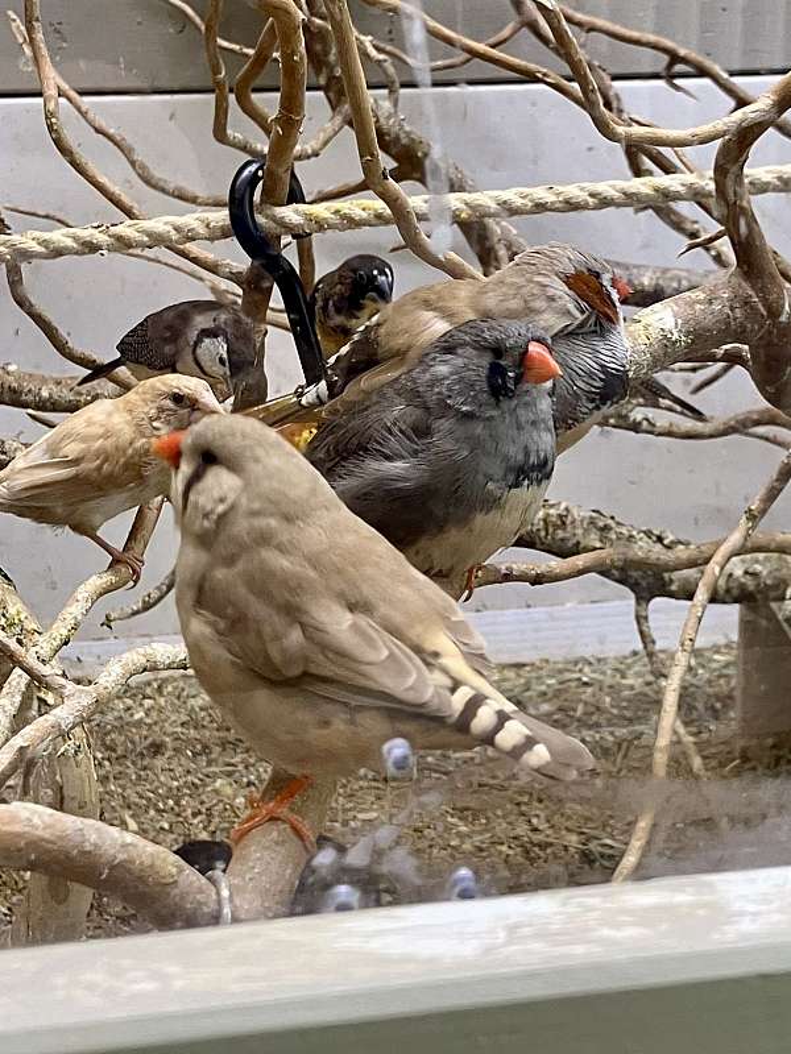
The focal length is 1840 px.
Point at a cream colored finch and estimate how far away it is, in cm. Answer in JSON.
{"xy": [324, 618], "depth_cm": 36.9}
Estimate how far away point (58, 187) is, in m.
0.483
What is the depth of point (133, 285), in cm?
44.1
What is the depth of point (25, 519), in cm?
42.7
